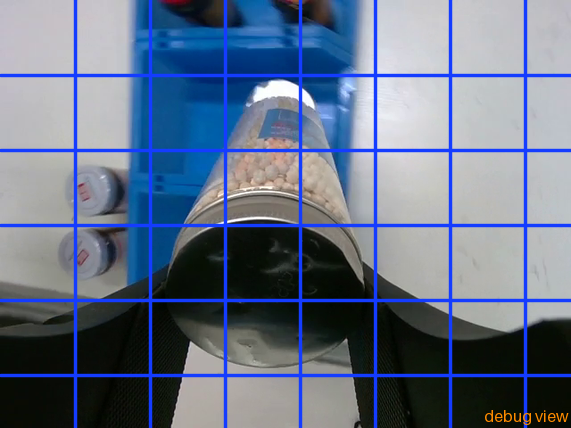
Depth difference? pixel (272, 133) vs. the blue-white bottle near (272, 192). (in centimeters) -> 4.7 cm
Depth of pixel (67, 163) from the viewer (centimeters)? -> 52.1 cm
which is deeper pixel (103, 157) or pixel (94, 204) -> pixel (103, 157)
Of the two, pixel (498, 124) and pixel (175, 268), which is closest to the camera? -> pixel (175, 268)
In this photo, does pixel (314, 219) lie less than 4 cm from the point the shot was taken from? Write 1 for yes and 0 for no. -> 0
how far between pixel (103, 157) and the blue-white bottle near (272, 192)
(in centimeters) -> 49.5 cm
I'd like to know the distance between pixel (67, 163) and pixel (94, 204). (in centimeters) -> 16.2 cm
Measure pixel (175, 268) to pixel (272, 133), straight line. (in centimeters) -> 7.6 cm
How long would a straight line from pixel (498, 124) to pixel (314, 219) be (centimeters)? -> 42.0 cm
